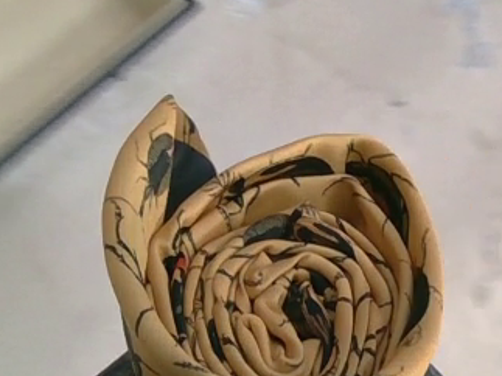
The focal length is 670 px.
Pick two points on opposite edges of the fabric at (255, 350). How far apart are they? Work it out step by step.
Real size ≈ 4.6 cm
Edges: (131, 352), (434, 348)
Apparent size = sqrt((434 - 131)^2 + (352 - 348)^2) = 303 px
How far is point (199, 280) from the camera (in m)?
0.118
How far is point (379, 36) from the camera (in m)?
0.425
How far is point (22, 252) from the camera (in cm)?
32.4
